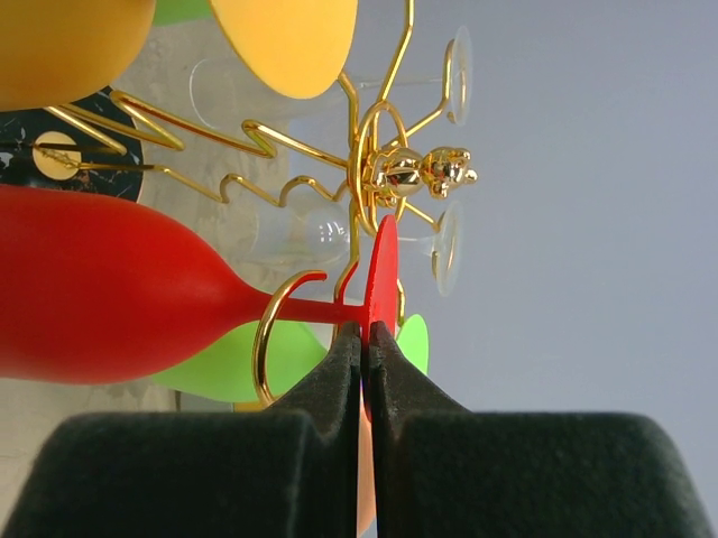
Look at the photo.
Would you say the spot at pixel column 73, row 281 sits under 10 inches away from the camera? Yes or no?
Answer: yes
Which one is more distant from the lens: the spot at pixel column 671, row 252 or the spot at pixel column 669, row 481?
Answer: The spot at pixel column 671, row 252 is farther.
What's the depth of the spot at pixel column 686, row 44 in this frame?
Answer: Its depth is about 17.8 inches.
